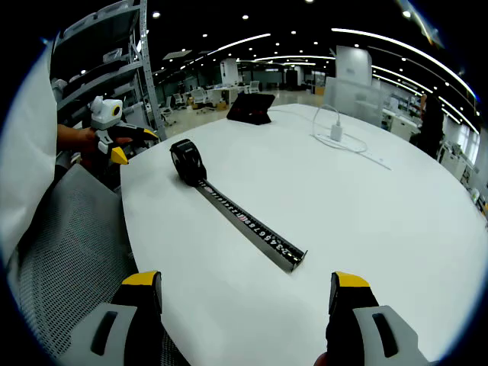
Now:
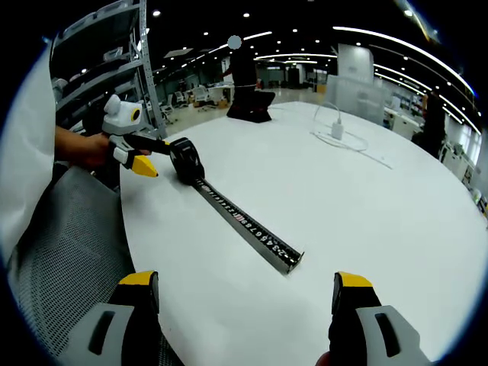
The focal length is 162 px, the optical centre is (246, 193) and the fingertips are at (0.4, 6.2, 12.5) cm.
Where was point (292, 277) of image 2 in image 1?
[295, 276]
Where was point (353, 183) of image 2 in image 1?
[353, 185]
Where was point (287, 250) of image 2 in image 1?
[290, 249]
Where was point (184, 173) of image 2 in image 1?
[186, 174]
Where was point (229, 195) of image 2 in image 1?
[232, 197]
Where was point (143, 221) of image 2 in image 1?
[145, 221]
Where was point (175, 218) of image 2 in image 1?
[179, 219]
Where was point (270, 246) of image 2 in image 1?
[274, 245]
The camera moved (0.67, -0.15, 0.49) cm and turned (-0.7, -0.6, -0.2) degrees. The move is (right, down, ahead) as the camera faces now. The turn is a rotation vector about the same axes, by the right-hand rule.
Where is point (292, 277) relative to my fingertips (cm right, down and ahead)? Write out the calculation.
Same point in image 1: (295, 276)
Lens distortion: too large to triangulate
Depth by eye: about 15.5 cm
Right of the camera: about 5.0 cm
Down from the camera: about 9.3 cm
Offset = (right, down, depth) - fingertips = (5.0, 9.3, 15.5) - (0.4, 6.2, 12.5) = (4.6, 3.1, 3.0) cm
Between the fingers? no
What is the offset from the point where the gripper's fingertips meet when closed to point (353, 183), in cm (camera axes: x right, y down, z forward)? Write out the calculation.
Same point in image 1: (353, 185)
Lens distortion: too large to triangulate
Depth by eye: about 25.4 cm
Right of the camera: about 19.9 cm
Down from the camera: about -1.8 cm
Offset = (right, down, depth) - fingertips = (19.9, -1.8, 25.4) - (0.4, 6.2, 12.5) = (19.5, -8.0, 12.9) cm
Between the fingers? no
